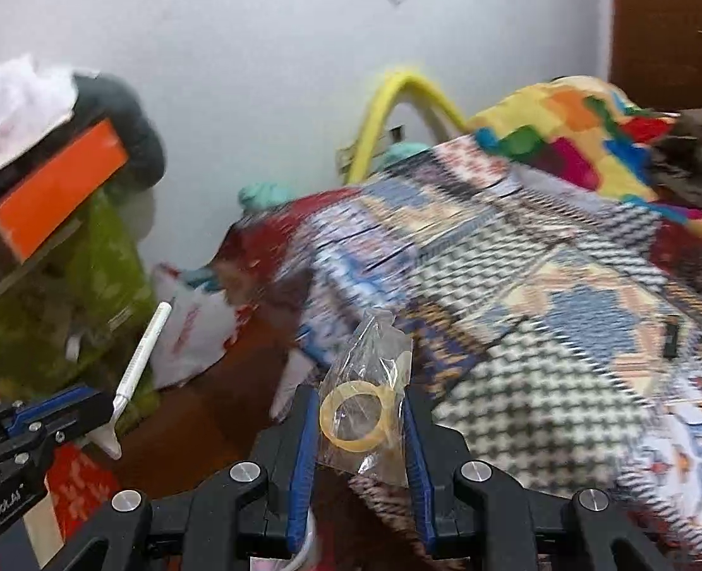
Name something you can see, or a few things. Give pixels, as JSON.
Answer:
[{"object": "yellow ring", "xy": [362, 403]}]

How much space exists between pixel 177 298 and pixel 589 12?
292.4 cm

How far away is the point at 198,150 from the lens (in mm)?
1064

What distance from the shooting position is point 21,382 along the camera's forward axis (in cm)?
56.3

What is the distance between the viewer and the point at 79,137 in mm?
489

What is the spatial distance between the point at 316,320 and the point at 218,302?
0.61 meters

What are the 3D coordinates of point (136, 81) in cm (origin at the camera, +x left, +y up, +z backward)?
(58.7, 56.5, -84.6)

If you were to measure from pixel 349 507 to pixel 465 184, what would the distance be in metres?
0.71

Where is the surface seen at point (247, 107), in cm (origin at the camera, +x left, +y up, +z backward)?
(31.8, 55.0, -108.3)

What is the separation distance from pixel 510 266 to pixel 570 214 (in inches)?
10.66

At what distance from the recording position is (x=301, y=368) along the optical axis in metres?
0.48

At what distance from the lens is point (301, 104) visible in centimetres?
117.9

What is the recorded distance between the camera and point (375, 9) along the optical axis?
112.1 centimetres

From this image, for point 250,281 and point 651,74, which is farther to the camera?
point 651,74

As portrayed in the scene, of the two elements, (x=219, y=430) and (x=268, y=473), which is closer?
(x=268, y=473)

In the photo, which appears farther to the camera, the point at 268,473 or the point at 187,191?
the point at 187,191

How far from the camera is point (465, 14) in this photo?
132.7 cm

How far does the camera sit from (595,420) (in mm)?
310
